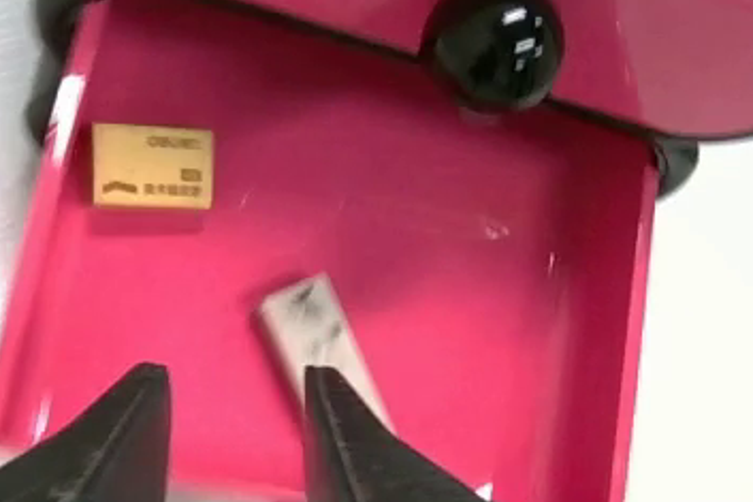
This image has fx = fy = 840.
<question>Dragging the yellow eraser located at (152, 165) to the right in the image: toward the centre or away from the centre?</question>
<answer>toward the centre</answer>
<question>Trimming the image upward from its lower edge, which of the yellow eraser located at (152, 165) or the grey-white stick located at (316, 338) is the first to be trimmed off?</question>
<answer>the grey-white stick</answer>
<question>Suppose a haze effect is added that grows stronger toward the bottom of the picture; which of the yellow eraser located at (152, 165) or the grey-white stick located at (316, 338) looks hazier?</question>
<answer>the grey-white stick</answer>
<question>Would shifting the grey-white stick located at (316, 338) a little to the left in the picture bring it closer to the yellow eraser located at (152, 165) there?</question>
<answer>yes</answer>
